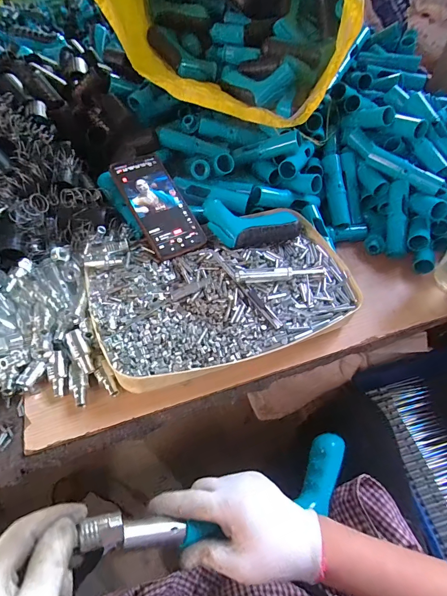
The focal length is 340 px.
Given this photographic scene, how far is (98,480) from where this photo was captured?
0.84 metres

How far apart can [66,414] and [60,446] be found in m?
0.03

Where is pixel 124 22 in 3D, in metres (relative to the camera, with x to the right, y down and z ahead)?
(-0.160, -0.443, 0.552)

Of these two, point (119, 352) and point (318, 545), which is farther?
point (119, 352)

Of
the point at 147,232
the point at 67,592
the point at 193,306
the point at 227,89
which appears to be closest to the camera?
the point at 67,592

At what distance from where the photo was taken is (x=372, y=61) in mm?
698

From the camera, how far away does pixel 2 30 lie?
5.714 ft

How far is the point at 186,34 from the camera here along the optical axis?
25.62 inches

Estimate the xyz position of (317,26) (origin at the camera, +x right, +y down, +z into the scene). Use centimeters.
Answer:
(17.8, -51.2, 64.7)

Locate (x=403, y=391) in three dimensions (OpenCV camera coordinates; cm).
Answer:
(36.9, 19.2, 70.6)

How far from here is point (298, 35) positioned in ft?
2.16

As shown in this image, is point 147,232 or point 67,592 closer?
point 67,592

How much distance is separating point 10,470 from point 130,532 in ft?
0.51

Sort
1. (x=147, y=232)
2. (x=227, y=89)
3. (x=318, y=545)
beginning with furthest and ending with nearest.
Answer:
1. (x=227, y=89)
2. (x=147, y=232)
3. (x=318, y=545)

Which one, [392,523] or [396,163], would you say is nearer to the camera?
[392,523]

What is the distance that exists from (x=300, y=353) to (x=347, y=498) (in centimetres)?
20.0

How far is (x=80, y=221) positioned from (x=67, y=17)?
7.839 ft

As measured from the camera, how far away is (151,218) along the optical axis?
488mm

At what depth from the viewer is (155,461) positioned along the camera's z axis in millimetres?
890

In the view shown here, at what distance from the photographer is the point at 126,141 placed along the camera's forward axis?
22.08 inches

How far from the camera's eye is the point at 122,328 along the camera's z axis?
39.8 centimetres

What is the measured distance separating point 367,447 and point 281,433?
0.40m

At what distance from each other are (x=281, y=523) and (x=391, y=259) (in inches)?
16.81
